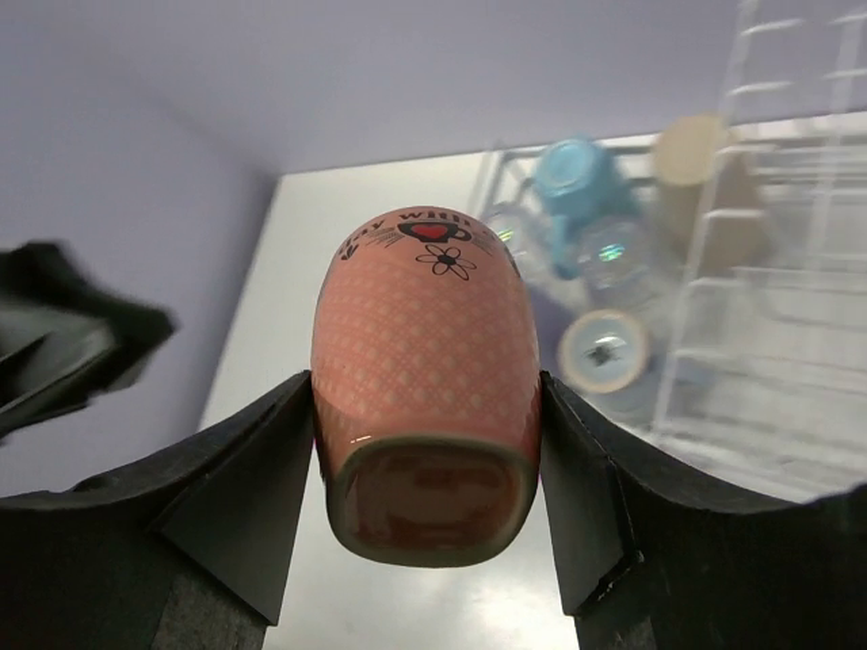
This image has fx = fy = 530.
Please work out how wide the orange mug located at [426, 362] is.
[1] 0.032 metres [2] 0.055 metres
2
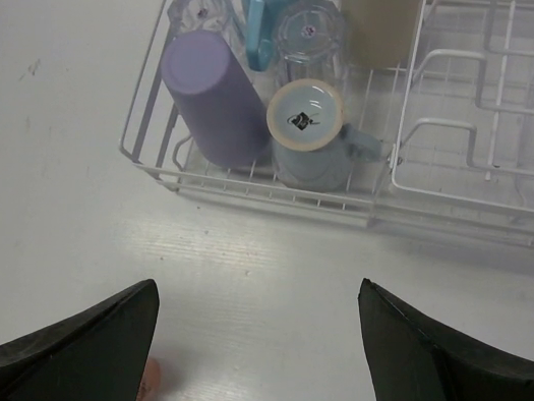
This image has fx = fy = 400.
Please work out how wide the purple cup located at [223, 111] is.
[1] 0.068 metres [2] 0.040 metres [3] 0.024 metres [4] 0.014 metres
1
